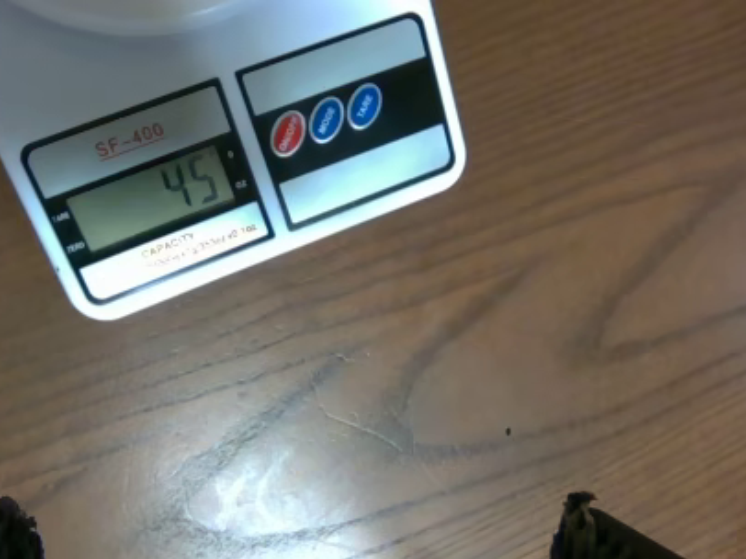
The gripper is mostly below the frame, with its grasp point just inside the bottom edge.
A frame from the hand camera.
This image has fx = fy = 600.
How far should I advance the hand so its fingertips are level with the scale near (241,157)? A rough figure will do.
5 in
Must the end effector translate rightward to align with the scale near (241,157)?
no
